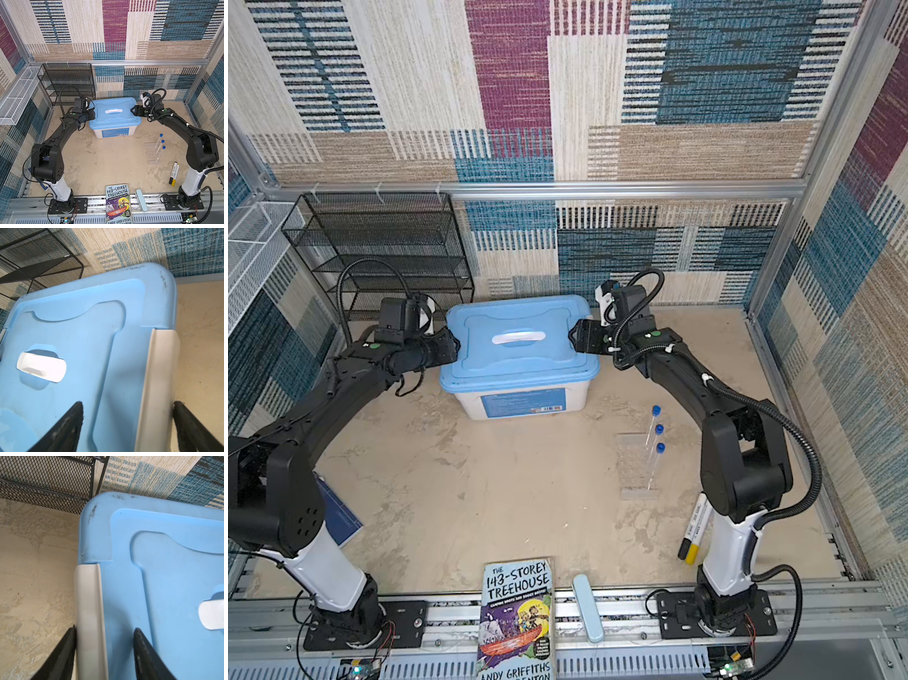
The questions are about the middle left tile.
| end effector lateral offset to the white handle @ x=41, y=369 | Left 4.1 in |
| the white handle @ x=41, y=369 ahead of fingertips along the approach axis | 2.4 in |
